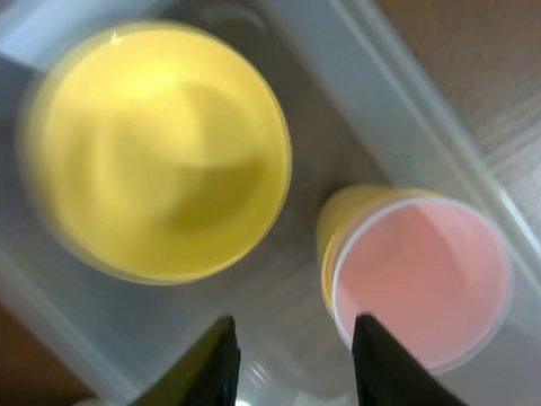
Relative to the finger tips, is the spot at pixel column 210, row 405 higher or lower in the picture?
lower
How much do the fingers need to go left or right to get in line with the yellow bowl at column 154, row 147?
8.6 centimetres to the left
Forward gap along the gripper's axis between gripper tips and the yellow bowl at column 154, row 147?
13.9 centimetres
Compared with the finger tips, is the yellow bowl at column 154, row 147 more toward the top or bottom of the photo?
top
